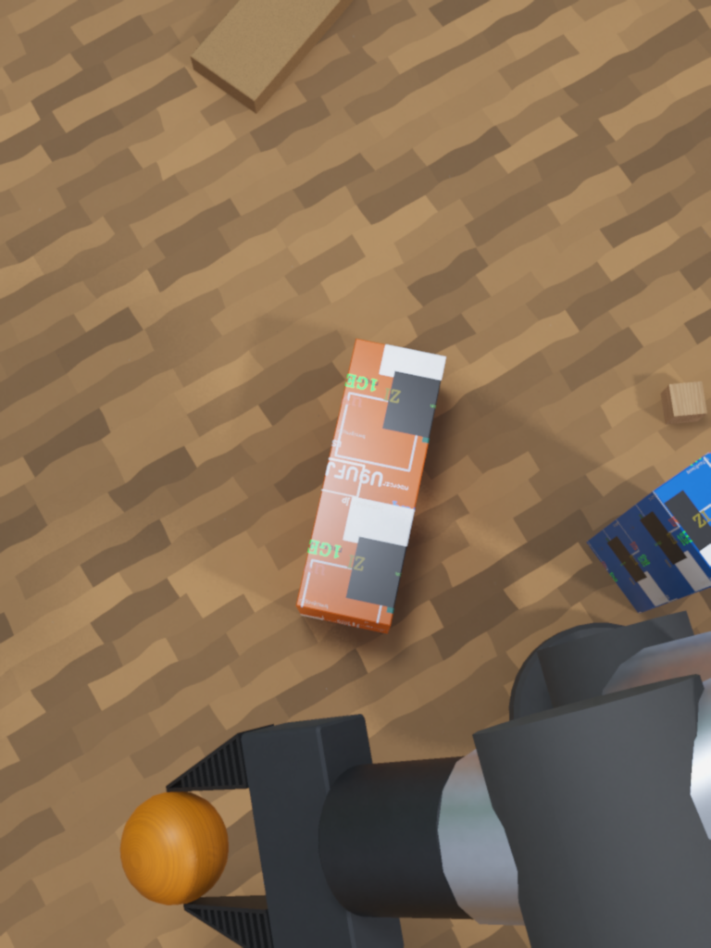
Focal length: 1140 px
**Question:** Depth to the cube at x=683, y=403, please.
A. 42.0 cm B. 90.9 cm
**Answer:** B. 90.9 cm

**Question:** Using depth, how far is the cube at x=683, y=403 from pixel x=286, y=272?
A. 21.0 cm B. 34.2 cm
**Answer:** B. 34.2 cm

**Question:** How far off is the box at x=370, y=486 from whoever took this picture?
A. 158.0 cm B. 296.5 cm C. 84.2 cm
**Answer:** C. 84.2 cm

